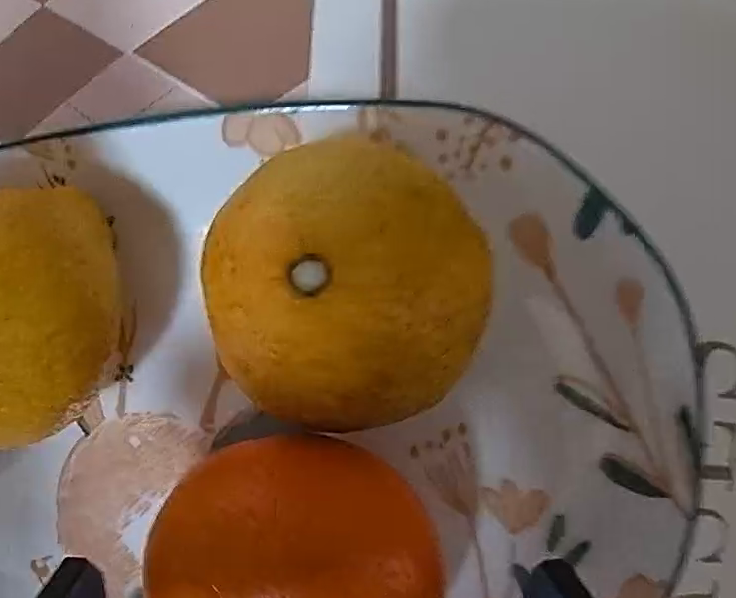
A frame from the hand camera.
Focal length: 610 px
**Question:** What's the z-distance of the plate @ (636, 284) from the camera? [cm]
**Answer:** 12.7

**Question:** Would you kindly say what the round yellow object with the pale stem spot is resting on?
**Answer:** It is resting on a white plate with a floral pattern and a dark green rim.

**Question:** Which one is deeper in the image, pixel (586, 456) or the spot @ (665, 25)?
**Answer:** spot @ (665, 25)

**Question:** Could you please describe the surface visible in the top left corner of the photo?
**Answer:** It is a patterned surface with pink and brown diamond shapes.

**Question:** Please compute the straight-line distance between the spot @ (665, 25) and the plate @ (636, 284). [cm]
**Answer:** 9.6

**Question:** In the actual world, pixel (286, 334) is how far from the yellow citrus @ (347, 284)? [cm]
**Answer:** 1.3

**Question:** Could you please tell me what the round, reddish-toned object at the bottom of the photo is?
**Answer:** An orange citrus fruit

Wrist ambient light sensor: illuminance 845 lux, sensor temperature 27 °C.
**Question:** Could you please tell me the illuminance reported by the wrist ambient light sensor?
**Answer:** 845 lux

